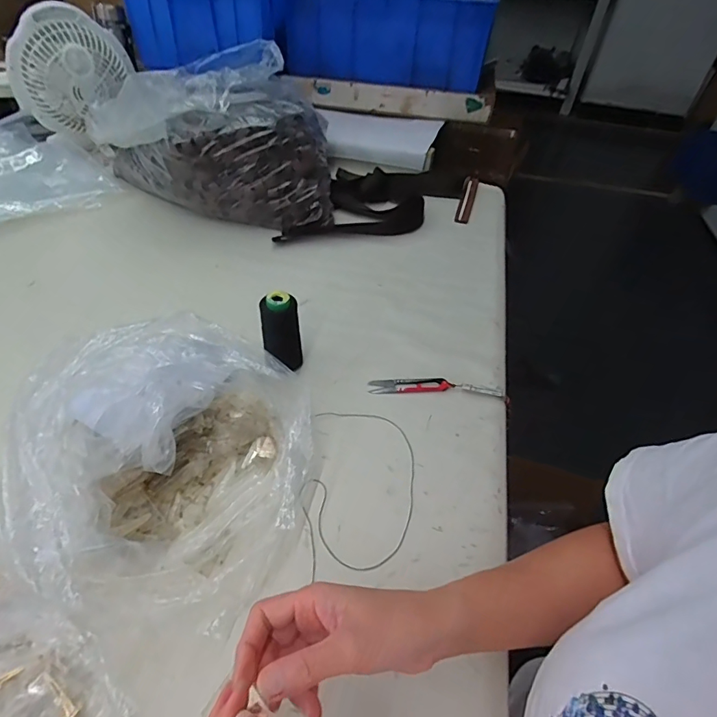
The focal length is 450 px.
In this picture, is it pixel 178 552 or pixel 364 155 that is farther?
pixel 364 155

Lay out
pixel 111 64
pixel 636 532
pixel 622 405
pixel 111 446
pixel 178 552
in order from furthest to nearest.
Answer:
pixel 622 405, pixel 111 64, pixel 111 446, pixel 178 552, pixel 636 532

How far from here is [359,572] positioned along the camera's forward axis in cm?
43.1

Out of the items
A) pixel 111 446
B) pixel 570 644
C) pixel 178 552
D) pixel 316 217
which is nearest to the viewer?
pixel 570 644

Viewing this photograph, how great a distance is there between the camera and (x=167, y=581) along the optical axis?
16.25 inches

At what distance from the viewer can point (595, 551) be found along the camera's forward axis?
0.378 m

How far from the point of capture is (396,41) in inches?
44.35

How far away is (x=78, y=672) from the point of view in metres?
0.354

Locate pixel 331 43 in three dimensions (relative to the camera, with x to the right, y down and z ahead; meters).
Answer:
(-0.070, -0.802, 1.154)

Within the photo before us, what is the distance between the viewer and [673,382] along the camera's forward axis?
1.774 m

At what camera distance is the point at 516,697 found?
46.4 centimetres

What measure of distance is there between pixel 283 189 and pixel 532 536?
971mm

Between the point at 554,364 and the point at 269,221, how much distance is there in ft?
4.695

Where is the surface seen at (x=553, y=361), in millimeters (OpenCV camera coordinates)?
(806, 12, 1879)

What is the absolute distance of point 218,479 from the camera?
49.7 centimetres

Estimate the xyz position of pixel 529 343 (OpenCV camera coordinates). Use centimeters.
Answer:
(72.1, -6.1, 190.9)

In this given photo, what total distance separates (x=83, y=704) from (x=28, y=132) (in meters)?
1.263

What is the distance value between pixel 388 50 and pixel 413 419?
1.031 metres

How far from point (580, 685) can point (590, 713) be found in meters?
0.016

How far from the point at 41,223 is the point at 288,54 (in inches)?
30.36

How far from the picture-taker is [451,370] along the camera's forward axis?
63.3cm

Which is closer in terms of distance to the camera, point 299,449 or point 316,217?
point 299,449

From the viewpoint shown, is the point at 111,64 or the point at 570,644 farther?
the point at 111,64
